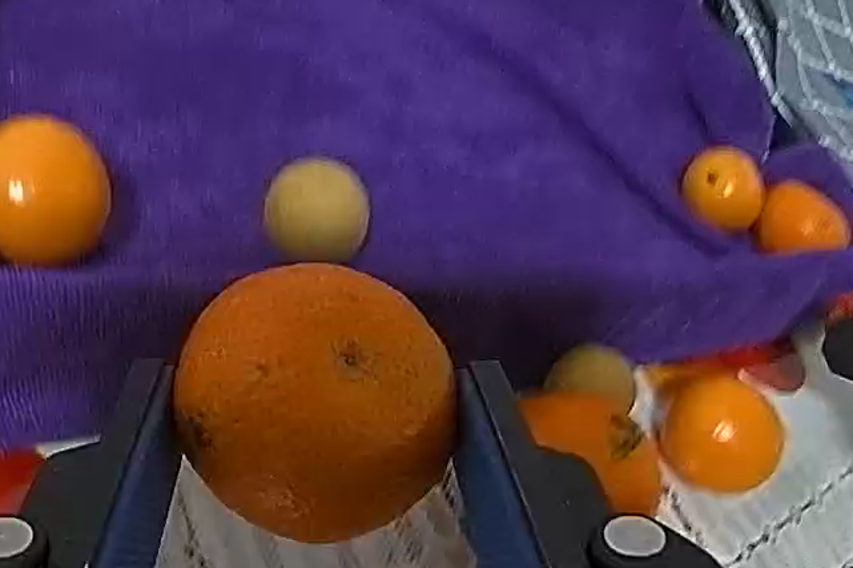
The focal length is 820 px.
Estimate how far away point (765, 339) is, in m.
0.244
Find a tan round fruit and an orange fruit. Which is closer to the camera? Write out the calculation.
Tan round fruit: at (317, 209), depth ≈ 19.9 cm
Orange fruit: at (37, 189), depth ≈ 16.8 cm
Comparison: 16.8 < 19.9
Closer to the camera: orange fruit
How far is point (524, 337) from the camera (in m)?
0.190
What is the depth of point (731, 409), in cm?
18.9
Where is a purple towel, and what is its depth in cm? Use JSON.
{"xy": [277, 49], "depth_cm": 27.9}
